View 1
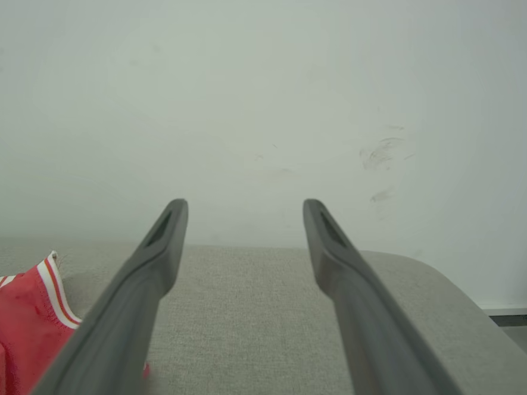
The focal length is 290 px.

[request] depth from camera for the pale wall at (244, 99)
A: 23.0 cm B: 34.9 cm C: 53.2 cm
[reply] C: 53.2 cm
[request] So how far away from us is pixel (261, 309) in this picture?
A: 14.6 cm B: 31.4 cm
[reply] B: 31.4 cm
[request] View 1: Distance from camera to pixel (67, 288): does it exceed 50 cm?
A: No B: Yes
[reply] A: No
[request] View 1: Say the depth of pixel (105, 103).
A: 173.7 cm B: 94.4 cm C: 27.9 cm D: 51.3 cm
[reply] D: 51.3 cm
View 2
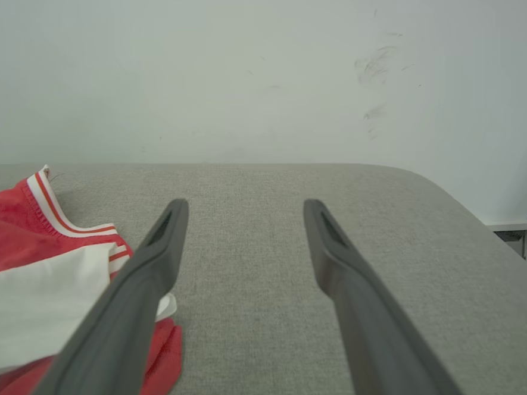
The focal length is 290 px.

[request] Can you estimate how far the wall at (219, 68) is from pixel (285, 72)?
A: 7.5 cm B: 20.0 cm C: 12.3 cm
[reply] C: 12.3 cm
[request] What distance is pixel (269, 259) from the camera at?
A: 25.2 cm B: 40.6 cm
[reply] A: 25.2 cm
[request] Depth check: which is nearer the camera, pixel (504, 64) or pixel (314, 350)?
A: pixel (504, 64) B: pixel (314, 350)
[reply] B: pixel (314, 350)
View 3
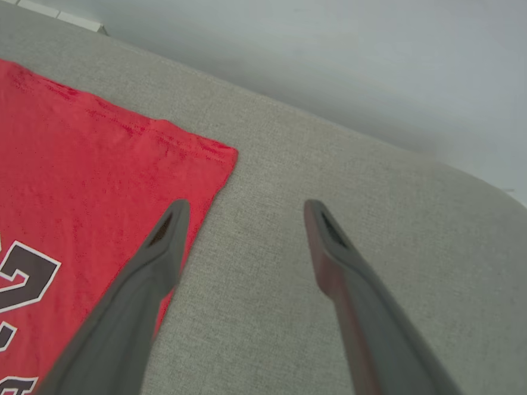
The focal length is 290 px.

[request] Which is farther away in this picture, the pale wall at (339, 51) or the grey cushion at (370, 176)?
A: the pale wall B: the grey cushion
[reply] A: the pale wall
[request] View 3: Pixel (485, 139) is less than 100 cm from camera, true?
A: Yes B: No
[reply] A: Yes
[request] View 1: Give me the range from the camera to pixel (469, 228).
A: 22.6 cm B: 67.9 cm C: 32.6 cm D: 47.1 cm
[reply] B: 67.9 cm
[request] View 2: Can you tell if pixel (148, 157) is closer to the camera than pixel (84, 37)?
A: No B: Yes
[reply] A: No
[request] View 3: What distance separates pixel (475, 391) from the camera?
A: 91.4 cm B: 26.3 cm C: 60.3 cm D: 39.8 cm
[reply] B: 26.3 cm
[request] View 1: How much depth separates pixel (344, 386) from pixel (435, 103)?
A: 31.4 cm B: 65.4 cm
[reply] A: 31.4 cm
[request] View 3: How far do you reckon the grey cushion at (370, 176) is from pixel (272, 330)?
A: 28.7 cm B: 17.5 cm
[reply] B: 17.5 cm
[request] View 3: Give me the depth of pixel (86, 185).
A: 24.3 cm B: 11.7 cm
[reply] A: 24.3 cm
